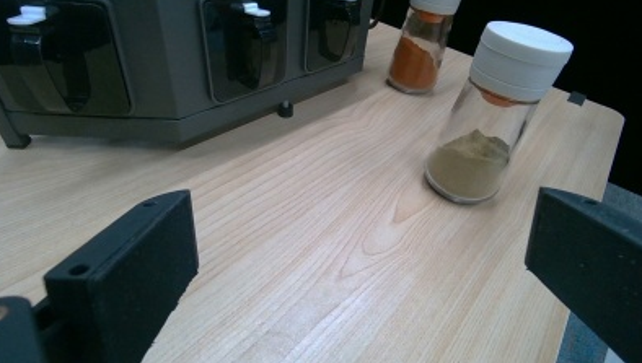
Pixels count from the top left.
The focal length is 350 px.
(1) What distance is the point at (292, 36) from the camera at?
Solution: Depth: 14.4 inches.
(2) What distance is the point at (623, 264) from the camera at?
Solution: Depth: 2.8 inches.
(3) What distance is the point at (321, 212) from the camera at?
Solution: Depth: 12.1 inches.
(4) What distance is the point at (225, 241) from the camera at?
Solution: Depth: 10.7 inches.
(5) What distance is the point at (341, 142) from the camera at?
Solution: Depth: 15.6 inches.
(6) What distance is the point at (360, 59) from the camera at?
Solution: Depth: 18.9 inches.
